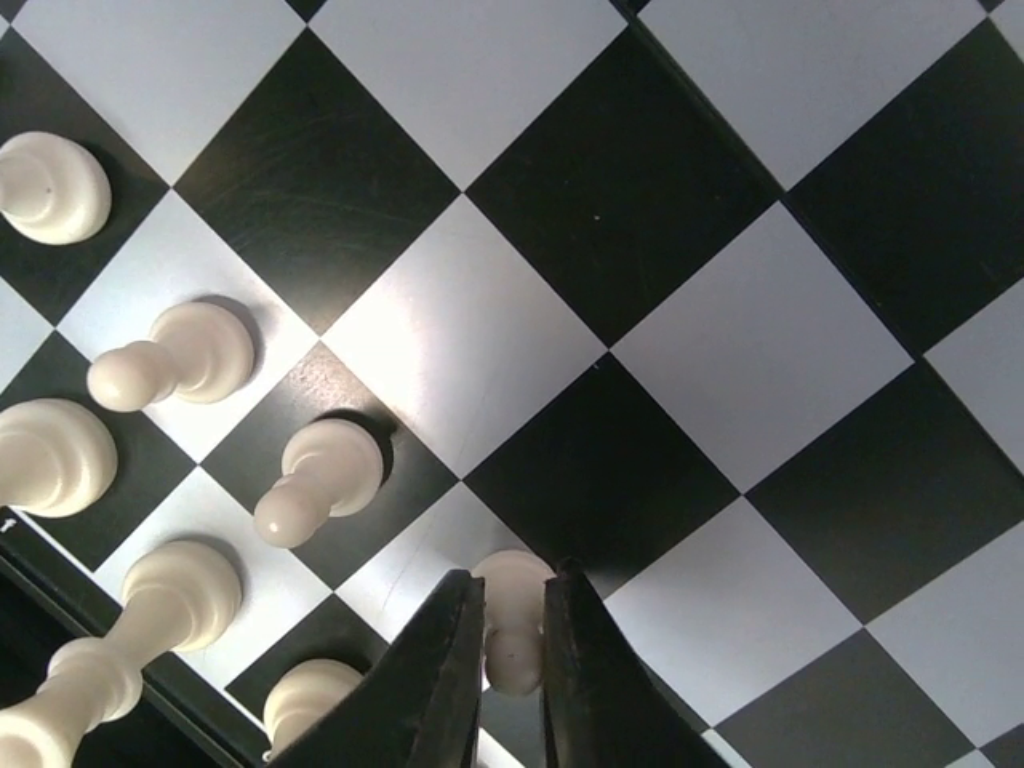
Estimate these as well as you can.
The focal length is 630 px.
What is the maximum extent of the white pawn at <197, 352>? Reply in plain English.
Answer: The object referred to as the white pawn at <197, 352> is roughly 2.3 centimeters long.
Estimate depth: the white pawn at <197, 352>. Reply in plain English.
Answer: Relative to the camera, the white pawn at <197, 352> sits at a depth of 9.0 centimeters.
